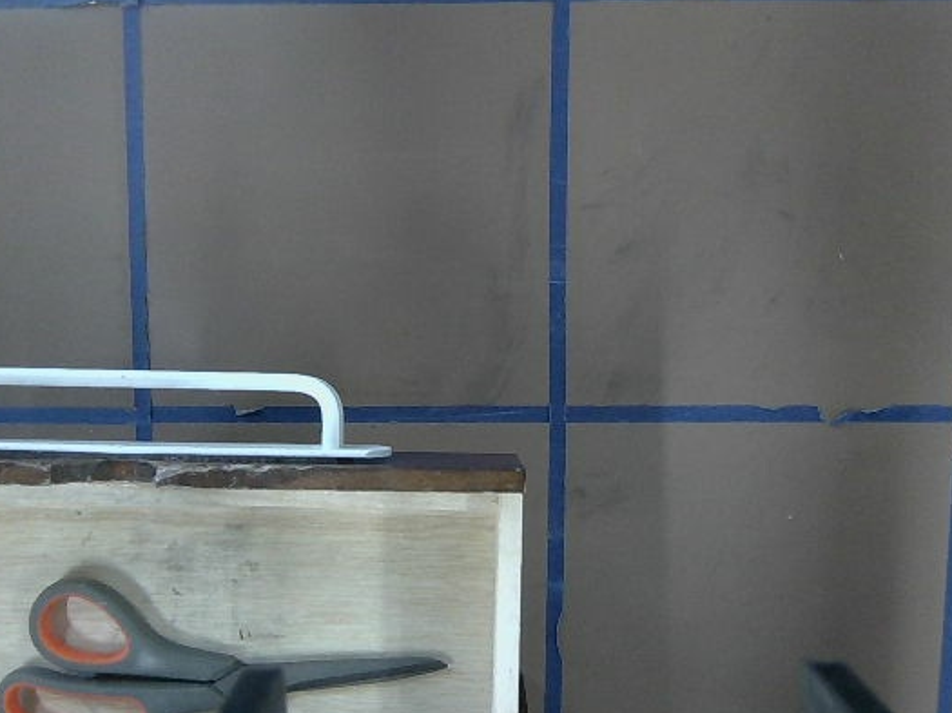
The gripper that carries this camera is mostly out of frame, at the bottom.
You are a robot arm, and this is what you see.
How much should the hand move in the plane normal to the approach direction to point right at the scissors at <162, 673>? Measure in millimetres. left: 154 mm and down: 98 mm
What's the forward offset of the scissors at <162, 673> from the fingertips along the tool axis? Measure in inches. 8.4 in
